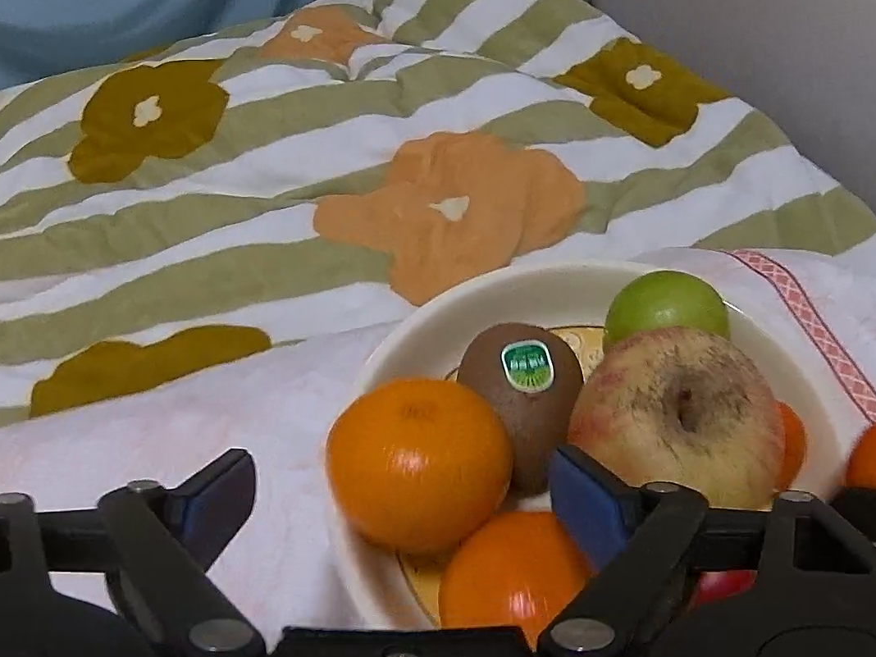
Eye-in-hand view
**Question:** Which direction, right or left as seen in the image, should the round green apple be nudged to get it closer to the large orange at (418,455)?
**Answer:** left

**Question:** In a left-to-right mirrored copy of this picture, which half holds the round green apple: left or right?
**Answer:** left

